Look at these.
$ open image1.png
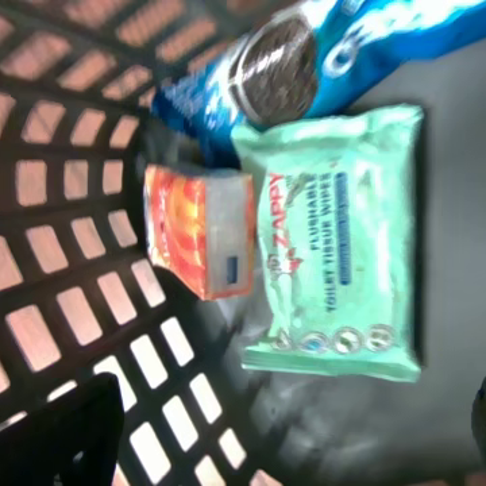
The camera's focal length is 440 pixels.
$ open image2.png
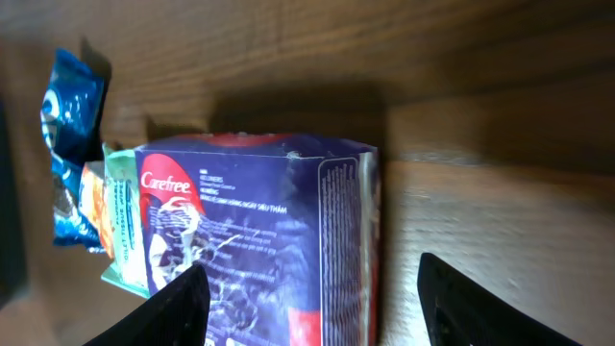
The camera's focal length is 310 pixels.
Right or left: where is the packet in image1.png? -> right
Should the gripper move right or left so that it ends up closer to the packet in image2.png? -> left
